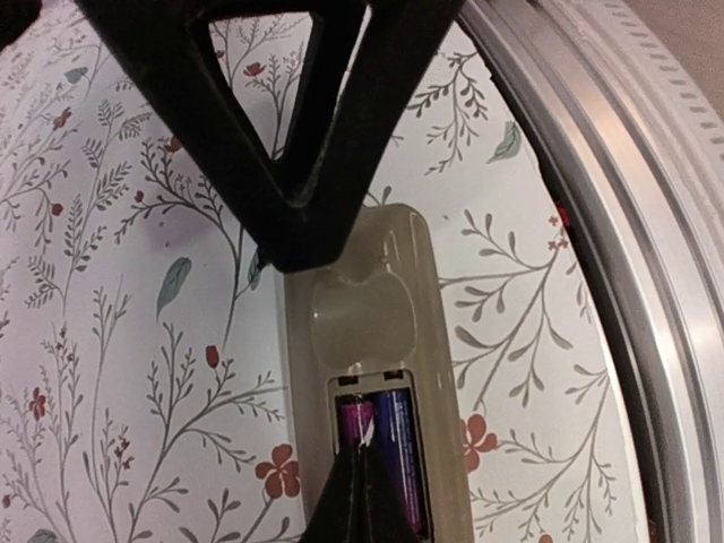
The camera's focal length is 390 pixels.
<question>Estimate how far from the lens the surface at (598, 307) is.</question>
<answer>13.2 centimetres</answer>
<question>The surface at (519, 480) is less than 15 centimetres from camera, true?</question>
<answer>yes</answer>
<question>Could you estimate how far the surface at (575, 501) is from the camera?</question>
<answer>10.2 centimetres</answer>
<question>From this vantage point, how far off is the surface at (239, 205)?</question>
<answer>7.2 centimetres</answer>
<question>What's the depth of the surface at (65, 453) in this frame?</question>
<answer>11.9 centimetres</answer>
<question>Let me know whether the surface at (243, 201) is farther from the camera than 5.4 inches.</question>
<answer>no</answer>
